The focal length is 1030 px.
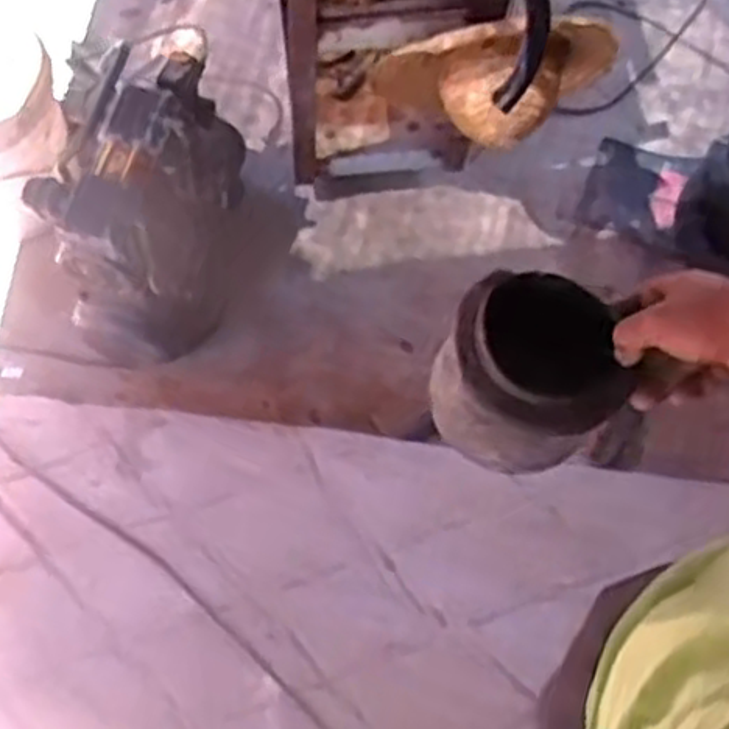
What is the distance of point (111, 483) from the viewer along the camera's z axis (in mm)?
1606

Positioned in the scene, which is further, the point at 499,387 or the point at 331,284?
the point at 331,284

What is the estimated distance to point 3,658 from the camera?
5.154ft

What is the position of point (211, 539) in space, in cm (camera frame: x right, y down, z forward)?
(-23.2, 26.0, 156.2)

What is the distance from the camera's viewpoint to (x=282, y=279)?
185.7 cm

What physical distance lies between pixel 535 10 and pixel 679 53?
3.623ft

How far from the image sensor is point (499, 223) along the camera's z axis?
1.966 meters

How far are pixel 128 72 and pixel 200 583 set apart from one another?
1.113 meters

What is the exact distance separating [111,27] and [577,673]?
180.6cm

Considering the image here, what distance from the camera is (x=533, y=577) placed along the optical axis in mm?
1442

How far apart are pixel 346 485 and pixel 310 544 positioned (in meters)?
0.101

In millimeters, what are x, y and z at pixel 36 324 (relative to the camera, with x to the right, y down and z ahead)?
(-586, -73, 1809)

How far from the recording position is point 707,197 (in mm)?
1935

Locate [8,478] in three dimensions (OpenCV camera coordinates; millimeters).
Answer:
(-590, 187, 1698)

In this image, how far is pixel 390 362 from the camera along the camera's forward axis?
184.0 centimetres

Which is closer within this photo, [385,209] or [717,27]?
[385,209]

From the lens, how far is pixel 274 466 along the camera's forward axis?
1576 mm

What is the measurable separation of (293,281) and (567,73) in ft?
2.075

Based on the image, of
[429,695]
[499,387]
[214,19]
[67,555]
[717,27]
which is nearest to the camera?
[499,387]

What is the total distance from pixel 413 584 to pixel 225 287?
0.636 meters

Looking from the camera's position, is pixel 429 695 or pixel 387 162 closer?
pixel 429 695

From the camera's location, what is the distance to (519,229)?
1.967m

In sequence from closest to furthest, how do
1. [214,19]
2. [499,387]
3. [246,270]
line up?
[499,387] < [246,270] < [214,19]
